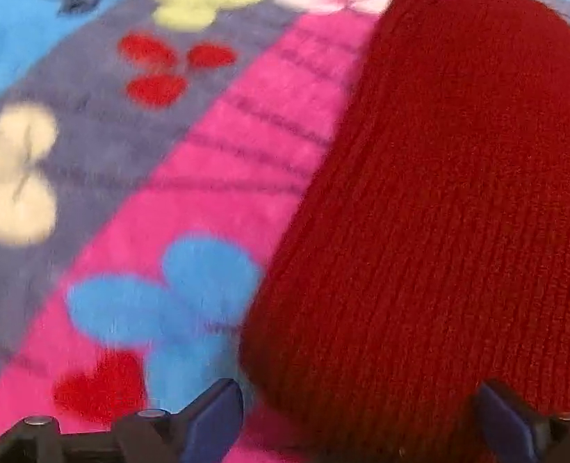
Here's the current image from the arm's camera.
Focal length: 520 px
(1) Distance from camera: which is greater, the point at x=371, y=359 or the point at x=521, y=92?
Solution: The point at x=521, y=92
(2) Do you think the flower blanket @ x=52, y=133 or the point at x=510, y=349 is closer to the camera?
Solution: The point at x=510, y=349
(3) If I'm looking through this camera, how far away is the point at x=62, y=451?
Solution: Roughly 0.083 m
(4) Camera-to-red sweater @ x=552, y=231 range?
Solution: Roughly 0.195 m
